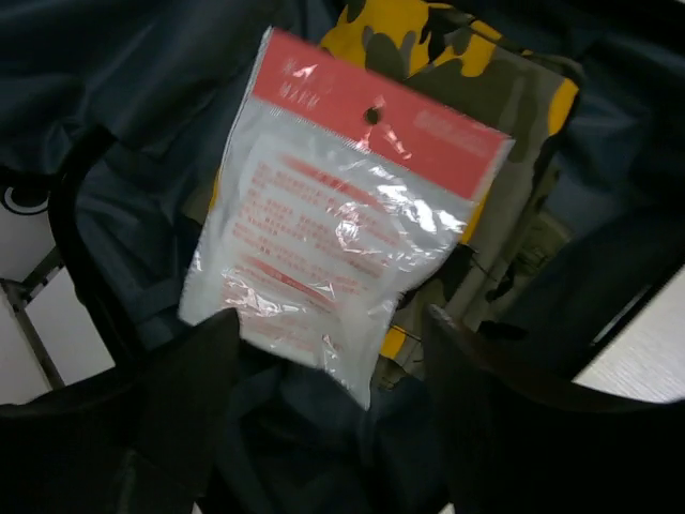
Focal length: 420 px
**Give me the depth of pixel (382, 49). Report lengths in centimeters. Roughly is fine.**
Roughly 36 centimeters.

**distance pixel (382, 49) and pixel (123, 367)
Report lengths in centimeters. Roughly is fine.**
That's roughly 34 centimeters.

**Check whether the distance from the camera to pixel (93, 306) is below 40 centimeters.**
yes

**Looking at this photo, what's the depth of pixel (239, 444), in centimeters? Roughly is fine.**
The depth is 29 centimeters.

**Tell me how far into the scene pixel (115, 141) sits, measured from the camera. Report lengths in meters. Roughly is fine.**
It's roughly 0.39 meters from the lens.

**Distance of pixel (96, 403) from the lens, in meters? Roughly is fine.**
I'd say 0.07 meters.

